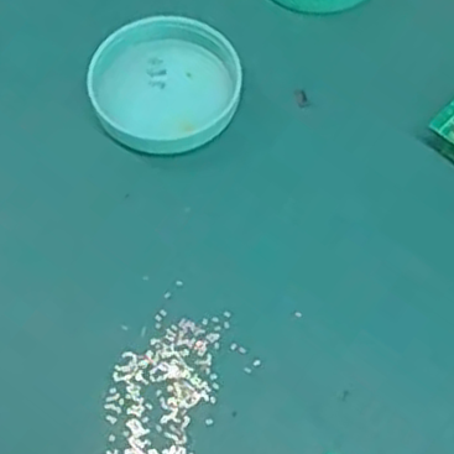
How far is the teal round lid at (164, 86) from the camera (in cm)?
36.7
